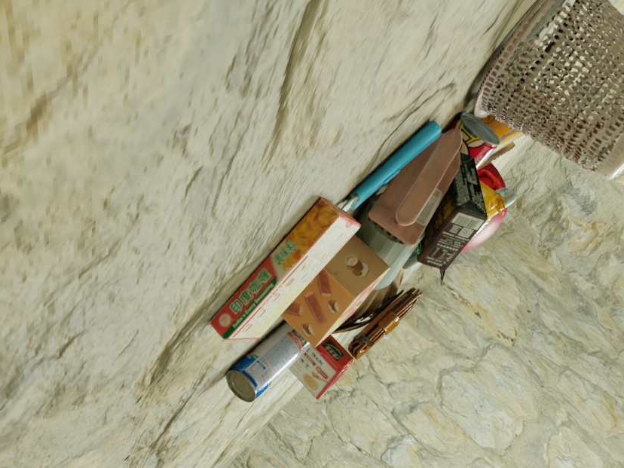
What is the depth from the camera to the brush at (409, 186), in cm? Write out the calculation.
Edge pixels: (458, 129), (389, 232)
Actual size across the view ≈ 14.3 cm
Size in pixels = sqrt((458 - 389)^2 + (232 - 129)^2) = 124 px
Focal length ≈ 690 px
Distance from the camera = focal length * actual size / size in pixels = 690 * 14.3 / 124 = 79.6 cm
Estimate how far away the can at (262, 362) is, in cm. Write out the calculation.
Edge pixels: (234, 394), (297, 332)
Actual size across the view ≈ 12.4 cm
Size in pixels = sqrt((297 - 234)^2 + (394 - 332)^2) = 88 px
Distance from the camera = focal length * actual size / size in pixels = 690 * 12.4 / 88 = 97.2 cm
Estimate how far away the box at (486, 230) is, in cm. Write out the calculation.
Edge pixels: (492, 163), (410, 270)
Actual size across the view ≈ 21.0 cm
Size in pixels = sqrt((492 - 410)^2 + (270 - 163)^2) = 135 px
Distance from the camera = focal length * actual size / size in pixels = 690 * 21.0 / 135 = 107.3 cm
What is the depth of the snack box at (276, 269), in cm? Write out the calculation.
Edge pixels: (340, 209), (224, 339)
Actual size across the view ≈ 16.6 cm
Size in pixels = sqrt((340 - 224)^2 + (339 - 209)^2) = 174 px
Distance from the camera = focal length * actual size / size in pixels = 690 * 16.6 / 174 = 65.8 cm
